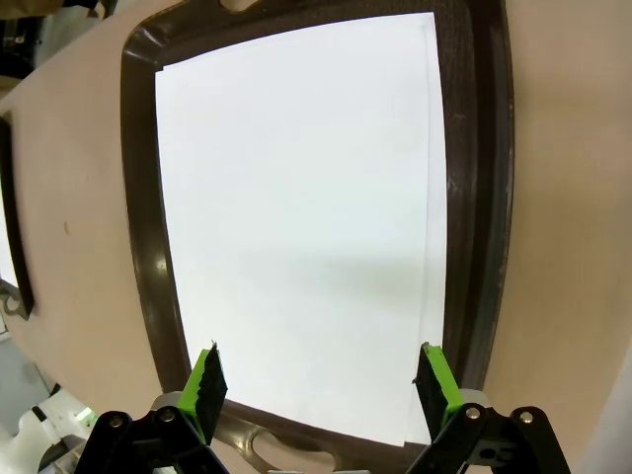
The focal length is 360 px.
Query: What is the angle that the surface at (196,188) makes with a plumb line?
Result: 89°
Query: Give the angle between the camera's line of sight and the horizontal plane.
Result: 62°
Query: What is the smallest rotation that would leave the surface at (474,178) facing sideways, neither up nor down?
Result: 83°
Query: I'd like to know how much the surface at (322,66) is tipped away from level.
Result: 0°
